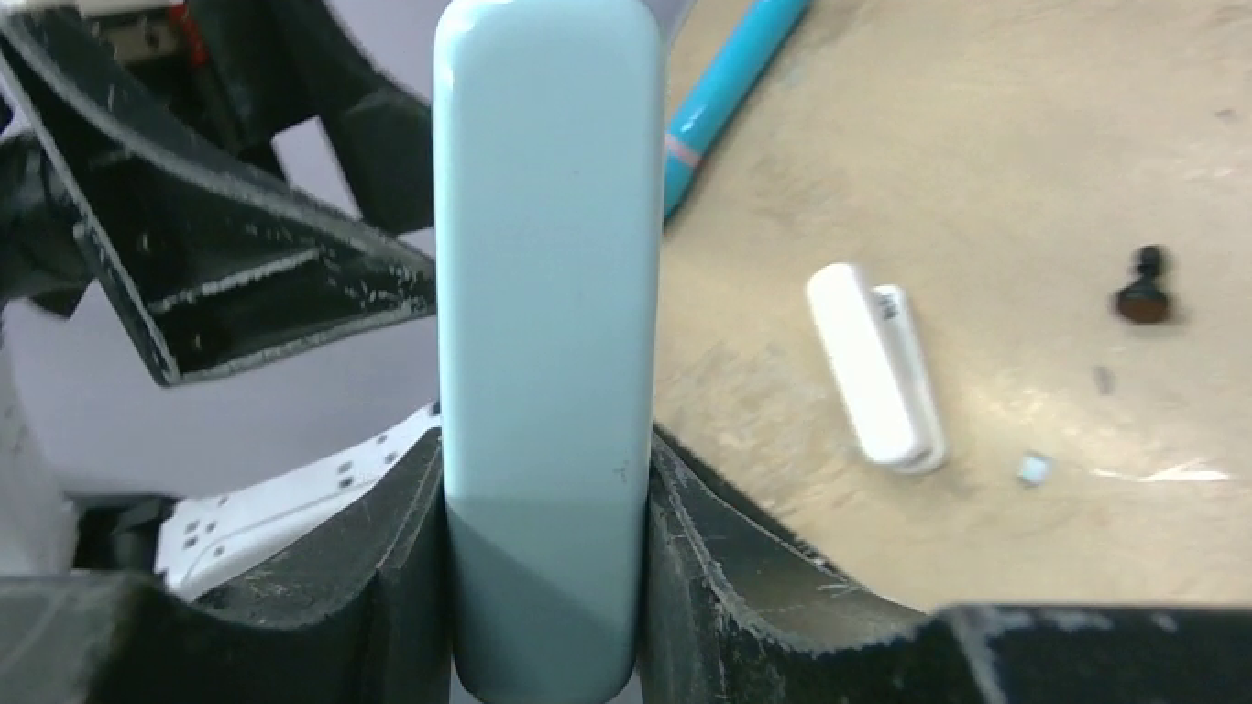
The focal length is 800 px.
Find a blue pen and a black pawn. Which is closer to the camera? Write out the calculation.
Blue pen: at (708, 109), depth: about 56.8 cm
Black pawn: at (1141, 297), depth: about 32.8 cm
Compare the depths: 32.8 < 56.8
Closer to the camera: black pawn
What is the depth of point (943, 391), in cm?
39.9
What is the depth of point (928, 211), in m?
0.437
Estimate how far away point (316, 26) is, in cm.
28.4
